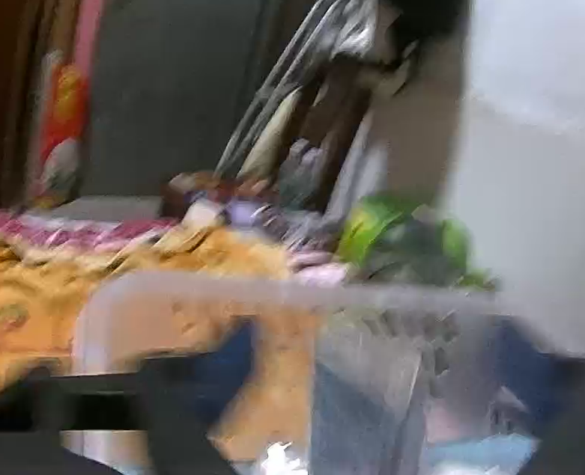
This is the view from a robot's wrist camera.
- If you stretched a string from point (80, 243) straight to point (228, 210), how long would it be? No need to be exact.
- 54cm
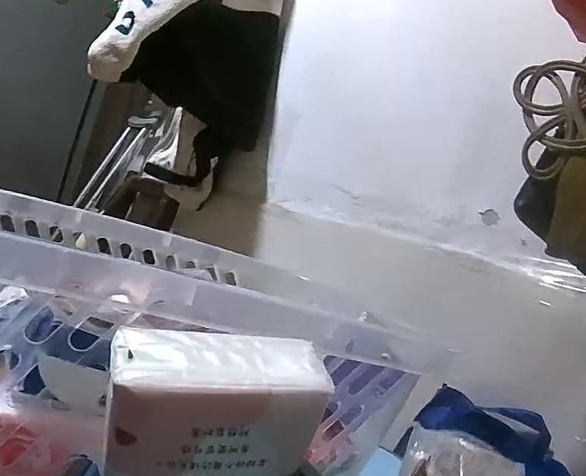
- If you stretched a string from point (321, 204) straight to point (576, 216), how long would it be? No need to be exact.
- 69cm
